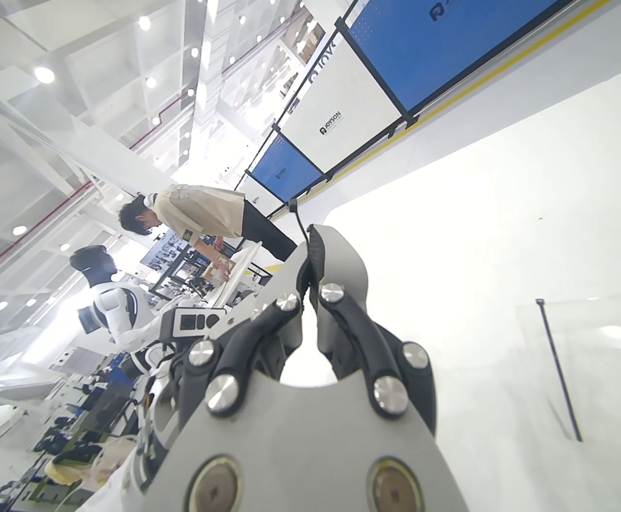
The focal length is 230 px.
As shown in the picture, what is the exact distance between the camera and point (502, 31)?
4.992ft

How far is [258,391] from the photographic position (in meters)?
0.060

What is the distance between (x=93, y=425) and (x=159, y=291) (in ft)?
7.091

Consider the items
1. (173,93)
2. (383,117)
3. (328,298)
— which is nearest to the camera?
(328,298)

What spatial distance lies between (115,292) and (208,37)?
4.982 m

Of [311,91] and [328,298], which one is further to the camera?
[311,91]

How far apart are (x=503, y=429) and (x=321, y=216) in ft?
8.214

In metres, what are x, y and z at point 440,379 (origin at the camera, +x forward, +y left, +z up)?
(0.239, -0.137, -0.145)

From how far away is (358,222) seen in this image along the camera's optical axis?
576 mm

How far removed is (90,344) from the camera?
3823 millimetres

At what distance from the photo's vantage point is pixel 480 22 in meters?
1.522

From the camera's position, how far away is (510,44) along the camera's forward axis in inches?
61.43

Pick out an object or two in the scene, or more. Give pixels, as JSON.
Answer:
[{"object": "black zip tie", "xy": [298, 223]}]

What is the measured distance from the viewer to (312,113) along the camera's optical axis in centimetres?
252.0

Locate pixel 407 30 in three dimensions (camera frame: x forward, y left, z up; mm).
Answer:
(1691, -717, 1680)

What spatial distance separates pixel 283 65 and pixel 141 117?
322.8cm

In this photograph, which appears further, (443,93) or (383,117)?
(383,117)

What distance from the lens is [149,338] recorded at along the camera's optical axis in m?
1.225
